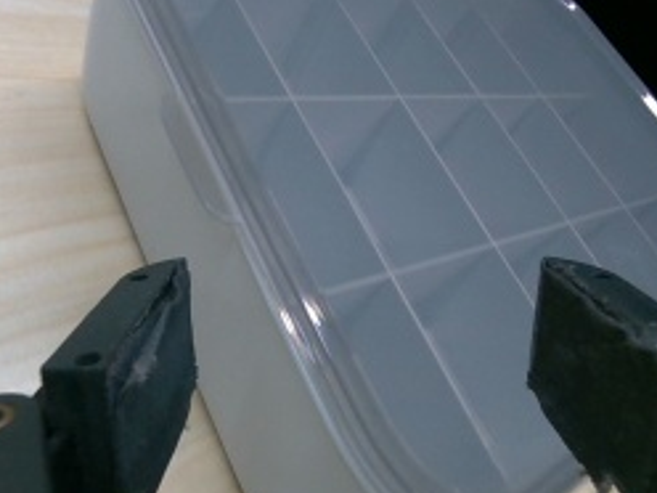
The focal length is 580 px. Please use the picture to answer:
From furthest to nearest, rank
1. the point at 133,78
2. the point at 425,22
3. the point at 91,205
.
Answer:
the point at 425,22 → the point at 91,205 → the point at 133,78

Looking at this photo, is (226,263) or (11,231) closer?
(226,263)

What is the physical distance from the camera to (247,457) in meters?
0.183

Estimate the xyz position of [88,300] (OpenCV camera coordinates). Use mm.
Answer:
(-85, 19, 201)

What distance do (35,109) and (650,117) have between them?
0.326 meters

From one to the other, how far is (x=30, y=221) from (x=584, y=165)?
248 millimetres

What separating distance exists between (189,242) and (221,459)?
76 mm

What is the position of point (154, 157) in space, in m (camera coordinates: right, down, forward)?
(-0.058, -0.030, 0.193)

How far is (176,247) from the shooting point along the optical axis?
0.630ft

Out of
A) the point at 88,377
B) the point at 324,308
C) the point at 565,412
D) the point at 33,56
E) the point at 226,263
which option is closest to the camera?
the point at 88,377

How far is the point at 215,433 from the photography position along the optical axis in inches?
7.83

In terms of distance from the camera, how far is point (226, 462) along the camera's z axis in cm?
19.6

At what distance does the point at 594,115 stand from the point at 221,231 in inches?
9.38

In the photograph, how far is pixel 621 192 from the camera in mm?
286

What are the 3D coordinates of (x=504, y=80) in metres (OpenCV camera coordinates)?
(0.087, -0.082, 0.287)

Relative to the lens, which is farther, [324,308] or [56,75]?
[56,75]

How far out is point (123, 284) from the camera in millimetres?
86

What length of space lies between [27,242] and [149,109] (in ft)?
0.213

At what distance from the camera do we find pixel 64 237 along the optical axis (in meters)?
0.209

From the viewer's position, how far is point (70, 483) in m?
0.066

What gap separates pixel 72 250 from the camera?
20.8 cm

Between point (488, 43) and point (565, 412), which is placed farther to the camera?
point (488, 43)

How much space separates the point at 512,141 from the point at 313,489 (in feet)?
0.584
